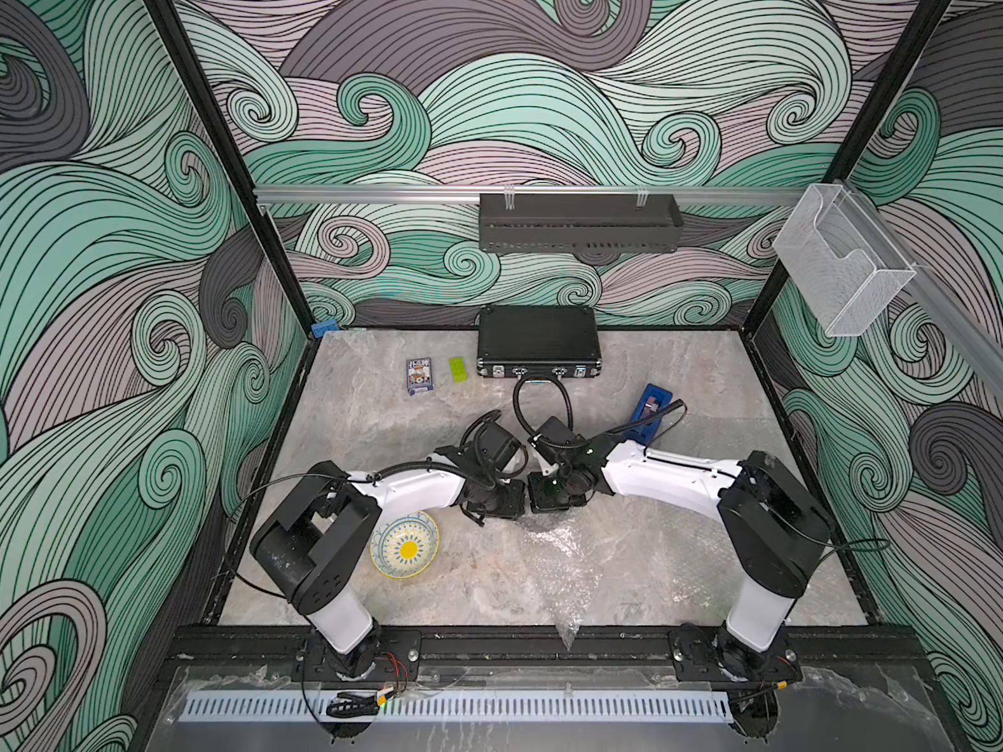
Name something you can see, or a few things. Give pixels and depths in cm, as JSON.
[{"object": "yellow centre patterned bowl", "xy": [406, 550], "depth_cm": 85.5}, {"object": "black base rail", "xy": [859, 651], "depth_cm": 76.3}, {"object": "blue playing cards box", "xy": [417, 370], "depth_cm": 112.5}, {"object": "blue toy brick", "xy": [320, 329], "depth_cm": 124.6}, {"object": "black hard case", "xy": [523, 342], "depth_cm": 114.6}, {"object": "green toy brick", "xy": [457, 365], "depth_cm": 114.0}]
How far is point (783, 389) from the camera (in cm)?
114.2
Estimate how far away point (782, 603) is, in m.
0.528
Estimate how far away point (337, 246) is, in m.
1.099
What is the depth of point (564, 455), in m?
0.708
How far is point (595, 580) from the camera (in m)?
0.823
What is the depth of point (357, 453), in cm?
100.1
